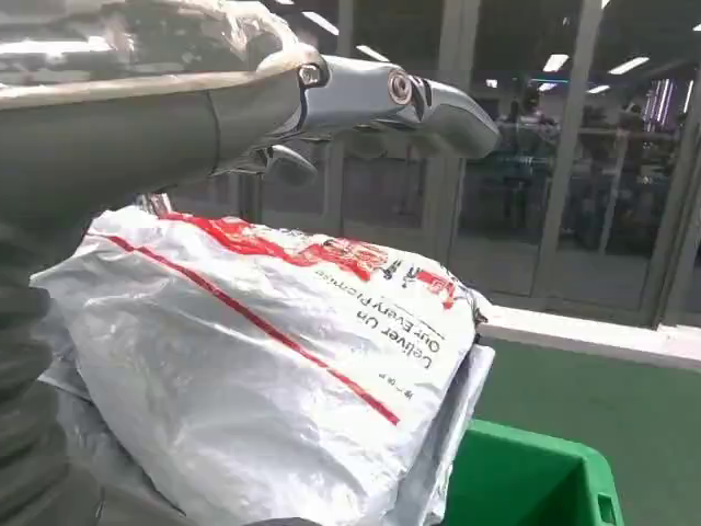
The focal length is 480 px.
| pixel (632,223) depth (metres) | 2.83 |
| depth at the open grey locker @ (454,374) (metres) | No open grey locker in view. |
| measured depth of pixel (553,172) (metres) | 2.88 |
